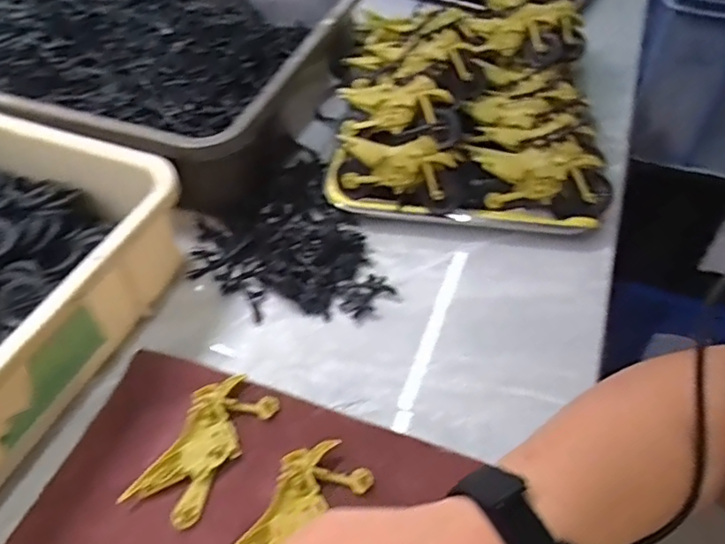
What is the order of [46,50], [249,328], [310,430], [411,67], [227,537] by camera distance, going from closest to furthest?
[227,537] < [310,430] < [249,328] < [411,67] < [46,50]

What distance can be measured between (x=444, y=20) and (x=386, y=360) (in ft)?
1.375

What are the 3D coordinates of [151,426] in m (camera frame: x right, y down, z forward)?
(-0.146, 0.107, 0.418)

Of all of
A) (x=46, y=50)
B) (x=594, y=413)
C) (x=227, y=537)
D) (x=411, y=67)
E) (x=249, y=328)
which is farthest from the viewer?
(x=46, y=50)

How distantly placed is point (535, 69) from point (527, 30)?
0.132ft

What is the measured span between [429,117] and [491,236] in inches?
4.67

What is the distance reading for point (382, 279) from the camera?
505 millimetres

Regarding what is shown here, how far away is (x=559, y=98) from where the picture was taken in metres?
0.575

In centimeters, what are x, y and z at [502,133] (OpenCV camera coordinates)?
(13.6, -13.4, 56.3)

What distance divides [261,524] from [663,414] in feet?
0.791

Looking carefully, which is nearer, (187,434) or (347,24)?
(187,434)

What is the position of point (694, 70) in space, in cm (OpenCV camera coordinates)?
(35.8, -21.8, 62.1)

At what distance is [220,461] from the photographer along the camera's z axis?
0.402m

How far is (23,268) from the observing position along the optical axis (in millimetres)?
463

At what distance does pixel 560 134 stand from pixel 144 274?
37.5 centimetres

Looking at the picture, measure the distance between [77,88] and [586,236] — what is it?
0.547 metres

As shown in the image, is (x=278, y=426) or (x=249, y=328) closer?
(x=278, y=426)

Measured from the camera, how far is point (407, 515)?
0.850 feet

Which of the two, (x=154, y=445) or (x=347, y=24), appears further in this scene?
(x=347, y=24)

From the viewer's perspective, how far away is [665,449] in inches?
11.65

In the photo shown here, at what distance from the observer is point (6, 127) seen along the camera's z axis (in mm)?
521

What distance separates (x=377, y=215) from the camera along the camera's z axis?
54.8 centimetres

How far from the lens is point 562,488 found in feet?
0.893
